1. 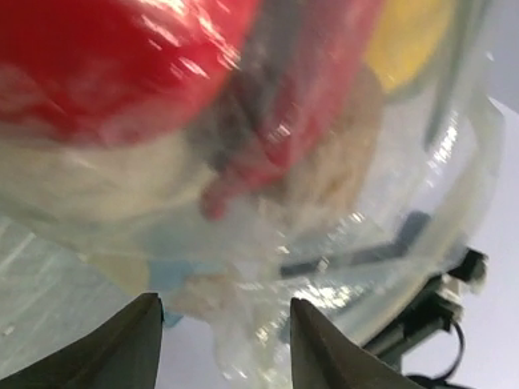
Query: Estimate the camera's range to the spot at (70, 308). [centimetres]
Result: Close to 42.6 centimeters.
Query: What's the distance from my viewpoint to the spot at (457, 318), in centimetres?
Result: Estimated at 31.5 centimeters.
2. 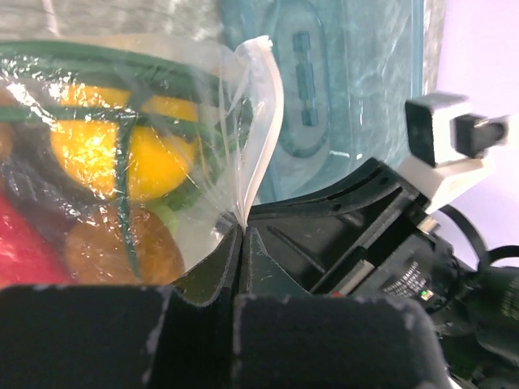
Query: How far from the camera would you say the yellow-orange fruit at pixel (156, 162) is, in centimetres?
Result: I'd say 27.4 centimeters.
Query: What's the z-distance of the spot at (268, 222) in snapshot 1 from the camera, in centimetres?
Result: Close to 16.3 centimeters.
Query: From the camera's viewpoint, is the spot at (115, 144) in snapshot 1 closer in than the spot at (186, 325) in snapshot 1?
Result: Yes
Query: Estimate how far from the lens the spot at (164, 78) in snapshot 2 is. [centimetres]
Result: It's about 27.6 centimeters away.
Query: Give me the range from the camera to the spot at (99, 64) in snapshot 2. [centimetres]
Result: Depth: 24.1 centimeters.
